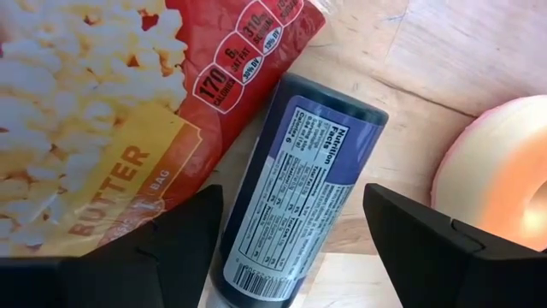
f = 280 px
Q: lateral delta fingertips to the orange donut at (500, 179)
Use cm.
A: 8 centimeters to the right, approximately.
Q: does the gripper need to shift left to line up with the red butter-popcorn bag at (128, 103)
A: Yes.
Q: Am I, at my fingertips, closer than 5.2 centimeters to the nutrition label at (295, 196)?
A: Yes.
